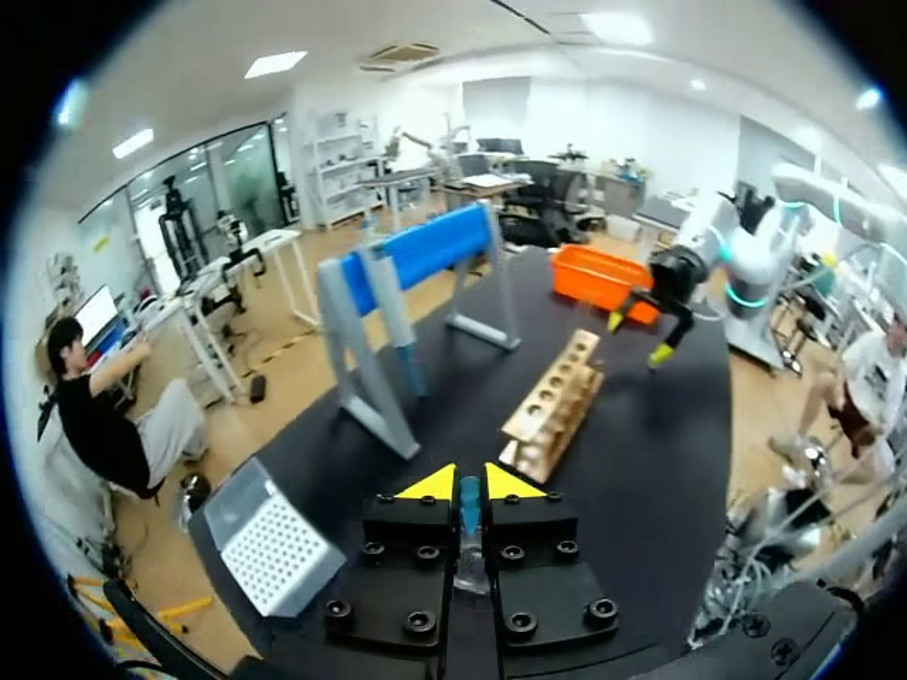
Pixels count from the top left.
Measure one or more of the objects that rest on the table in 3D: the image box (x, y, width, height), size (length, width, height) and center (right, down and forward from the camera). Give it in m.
wooden test tube rack: [499, 330, 105, 153], [0.231, 0.074, 0.085], [0.157, 0.091, 0.409] m

